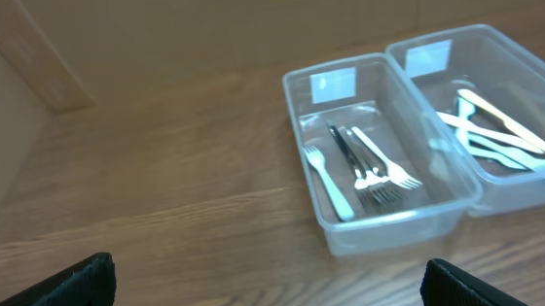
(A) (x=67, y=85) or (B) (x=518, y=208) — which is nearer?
(B) (x=518, y=208)

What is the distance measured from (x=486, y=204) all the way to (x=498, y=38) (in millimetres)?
304

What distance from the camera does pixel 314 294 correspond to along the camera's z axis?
0.393 meters

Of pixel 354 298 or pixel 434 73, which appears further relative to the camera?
pixel 434 73

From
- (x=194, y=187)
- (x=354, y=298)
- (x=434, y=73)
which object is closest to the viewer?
(x=354, y=298)

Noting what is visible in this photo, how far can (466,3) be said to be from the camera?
0.728 metres

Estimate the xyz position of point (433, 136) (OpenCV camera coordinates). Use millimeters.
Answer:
(221, -23, 433)

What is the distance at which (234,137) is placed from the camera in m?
0.617

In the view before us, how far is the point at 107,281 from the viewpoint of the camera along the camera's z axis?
9.1 centimetres

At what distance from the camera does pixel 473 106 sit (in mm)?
542

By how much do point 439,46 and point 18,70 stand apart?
0.878 m

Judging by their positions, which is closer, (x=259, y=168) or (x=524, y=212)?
(x=524, y=212)

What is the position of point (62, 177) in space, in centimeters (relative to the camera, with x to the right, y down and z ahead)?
(-42.3, 4.9, 63.0)

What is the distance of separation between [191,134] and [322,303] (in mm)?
413

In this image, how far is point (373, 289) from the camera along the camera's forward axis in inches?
15.15

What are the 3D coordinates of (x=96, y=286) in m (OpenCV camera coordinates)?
(-0.048, 0.036, 0.085)

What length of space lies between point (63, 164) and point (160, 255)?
13.82 inches

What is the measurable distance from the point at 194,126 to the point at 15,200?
37.4 cm

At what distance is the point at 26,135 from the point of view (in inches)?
27.76

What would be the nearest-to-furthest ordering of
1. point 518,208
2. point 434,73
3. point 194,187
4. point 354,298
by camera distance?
point 354,298 < point 518,208 < point 194,187 < point 434,73

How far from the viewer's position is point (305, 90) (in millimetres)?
577

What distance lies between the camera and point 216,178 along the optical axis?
0.554 metres

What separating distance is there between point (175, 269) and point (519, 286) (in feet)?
1.421
